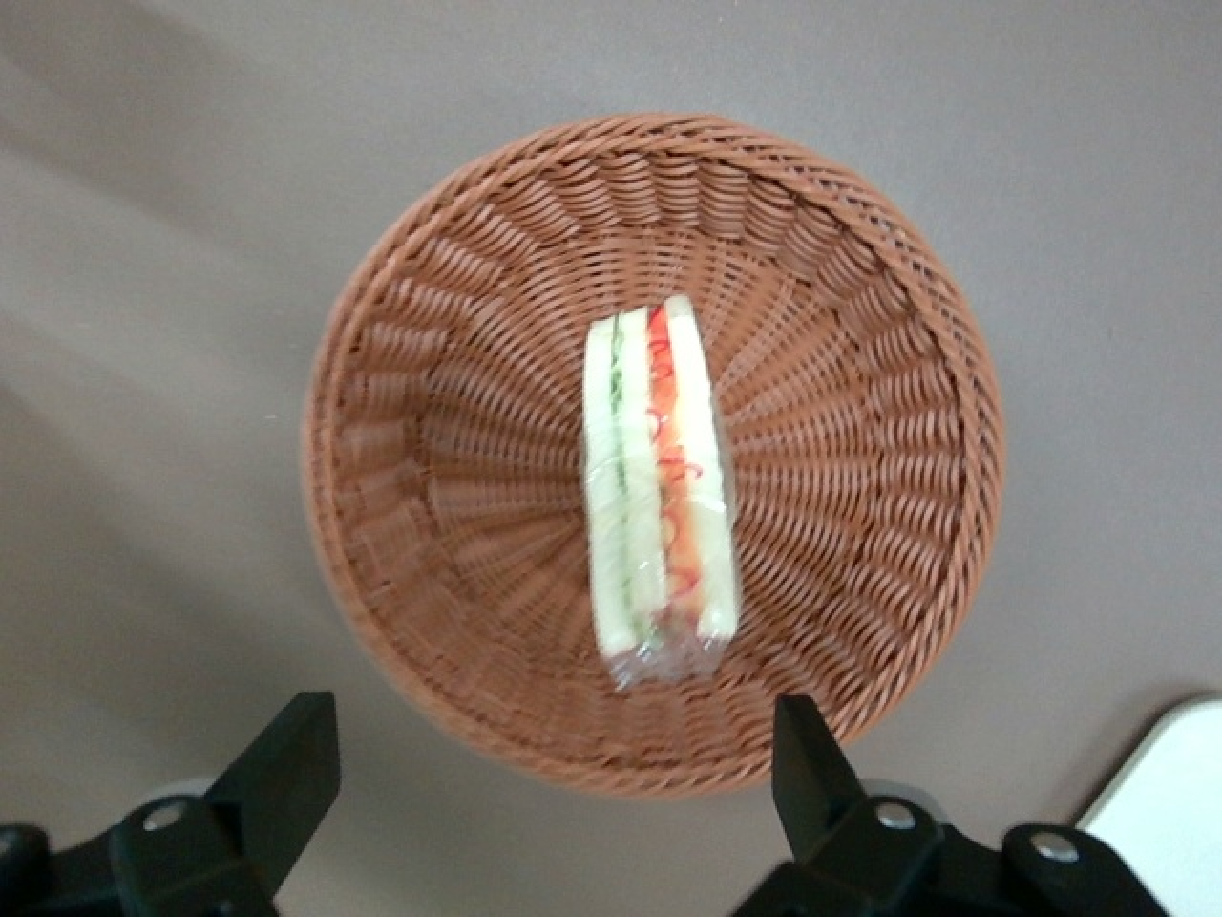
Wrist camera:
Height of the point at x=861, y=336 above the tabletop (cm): 1.8
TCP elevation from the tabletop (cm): 20.9
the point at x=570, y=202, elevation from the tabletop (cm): 3.2
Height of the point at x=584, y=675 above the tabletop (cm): 1.7
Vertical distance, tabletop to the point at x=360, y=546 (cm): 4.4
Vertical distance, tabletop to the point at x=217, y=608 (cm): 0.0
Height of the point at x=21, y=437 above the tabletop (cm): 0.0
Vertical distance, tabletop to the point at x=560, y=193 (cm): 3.9
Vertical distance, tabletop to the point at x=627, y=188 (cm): 3.4
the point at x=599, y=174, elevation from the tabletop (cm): 4.3
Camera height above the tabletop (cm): 35.7
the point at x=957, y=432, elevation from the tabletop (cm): 5.3
